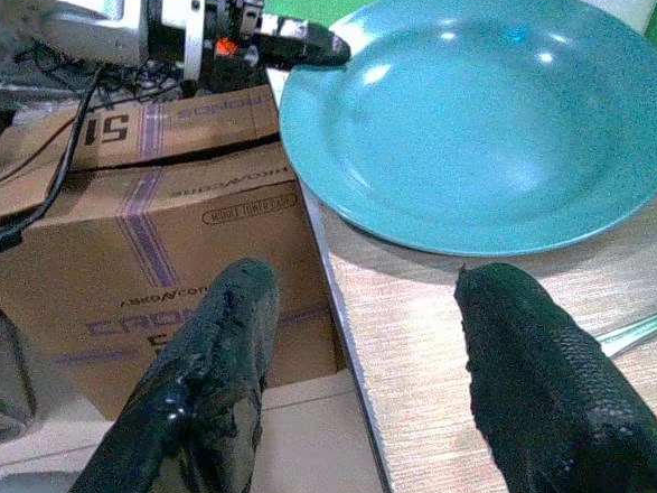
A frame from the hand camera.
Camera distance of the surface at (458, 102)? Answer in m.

0.304

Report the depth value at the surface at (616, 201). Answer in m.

0.224

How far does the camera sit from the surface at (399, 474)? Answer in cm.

16.3

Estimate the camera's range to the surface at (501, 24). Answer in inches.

12.3

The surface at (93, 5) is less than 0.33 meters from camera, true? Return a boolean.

true

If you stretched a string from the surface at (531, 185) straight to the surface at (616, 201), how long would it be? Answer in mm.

46

